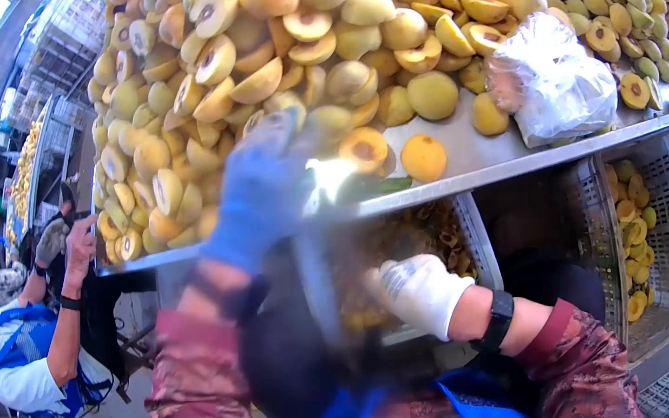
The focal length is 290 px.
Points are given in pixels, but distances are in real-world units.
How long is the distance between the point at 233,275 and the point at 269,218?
0.215 ft

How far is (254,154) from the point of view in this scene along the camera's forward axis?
26.2cm

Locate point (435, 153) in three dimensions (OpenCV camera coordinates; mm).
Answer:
(132, -72, 354)

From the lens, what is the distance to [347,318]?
1.919 ft

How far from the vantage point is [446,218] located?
610 mm

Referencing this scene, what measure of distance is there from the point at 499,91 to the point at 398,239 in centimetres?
41.8

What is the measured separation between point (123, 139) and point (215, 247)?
32.5 centimetres

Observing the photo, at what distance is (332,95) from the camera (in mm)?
357

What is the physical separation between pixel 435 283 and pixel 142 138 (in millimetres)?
505

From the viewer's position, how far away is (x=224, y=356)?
0.23m

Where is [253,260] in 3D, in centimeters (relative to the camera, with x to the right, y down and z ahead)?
(-7.7, 4.9, 26.1)

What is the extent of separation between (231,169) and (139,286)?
0.75 m

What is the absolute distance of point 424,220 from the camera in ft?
2.04

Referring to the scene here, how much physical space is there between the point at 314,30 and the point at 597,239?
713 millimetres

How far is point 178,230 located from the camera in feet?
1.41

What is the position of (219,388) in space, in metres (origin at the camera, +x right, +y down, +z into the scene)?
(-0.113, 0.170, 0.217)

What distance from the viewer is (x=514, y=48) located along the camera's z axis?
9.55 inches

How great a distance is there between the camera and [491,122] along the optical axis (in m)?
0.34
